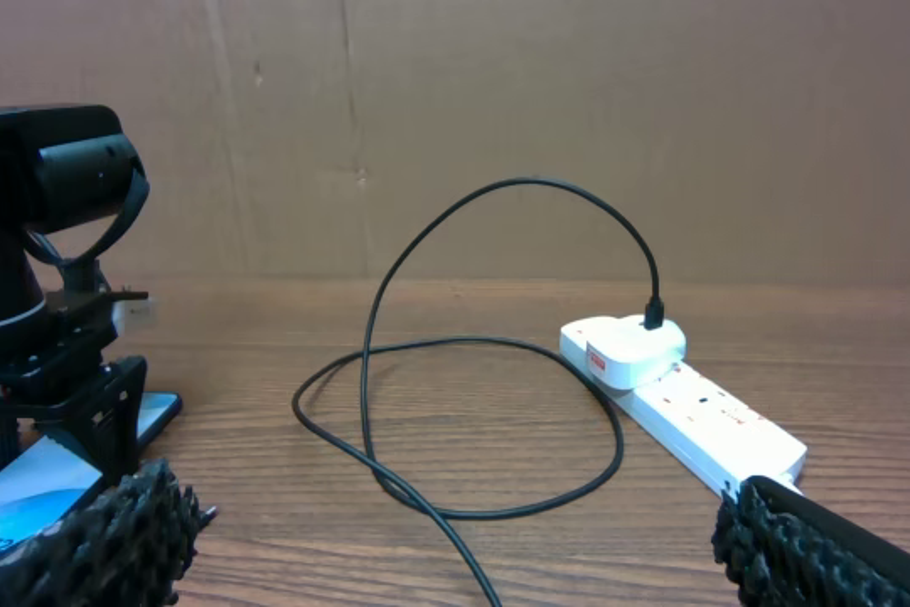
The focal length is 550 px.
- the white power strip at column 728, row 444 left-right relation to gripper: right
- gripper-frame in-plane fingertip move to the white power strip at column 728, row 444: right 15.7 centimetres and down 14.7 centimetres
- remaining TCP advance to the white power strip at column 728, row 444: 19.6 centimetres
